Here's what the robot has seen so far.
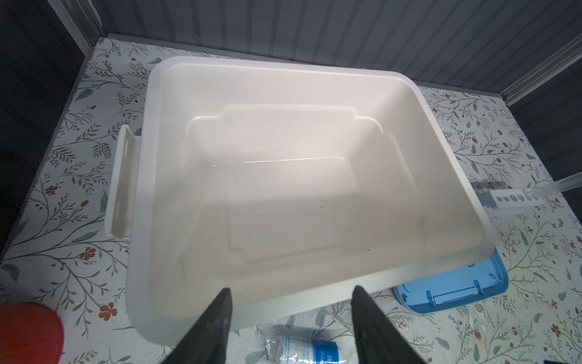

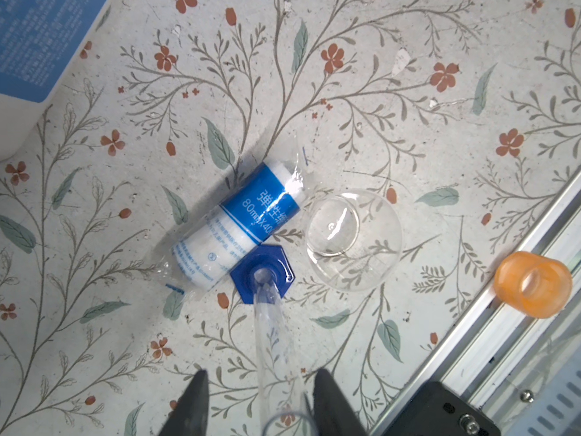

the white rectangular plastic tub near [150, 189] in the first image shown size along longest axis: 13.9 inches
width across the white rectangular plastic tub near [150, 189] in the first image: 9.4 inches
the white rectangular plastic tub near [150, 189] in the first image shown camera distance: 6.2 inches
